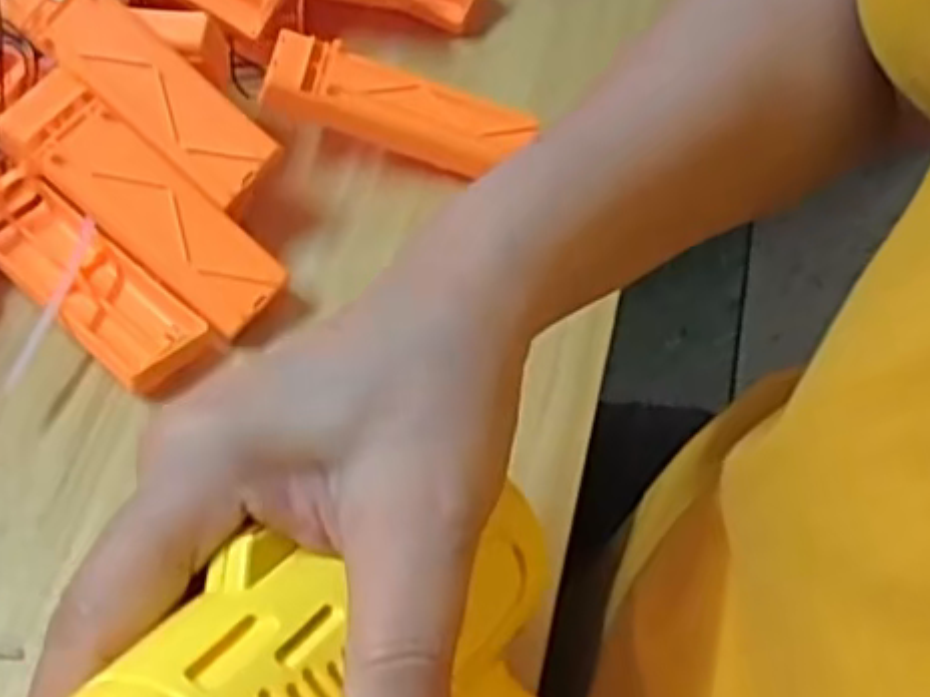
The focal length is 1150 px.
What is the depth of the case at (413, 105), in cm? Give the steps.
Edge pixels: (267, 65), (515, 151)
Actual size ≈ 10.3 cm
Apparent size = √((515 - 267)² + (151 - 65)²) = 262 px
Depth = focal length · actual size / apparent size = 1150 · 10.3 / 262 = 45.2 cm
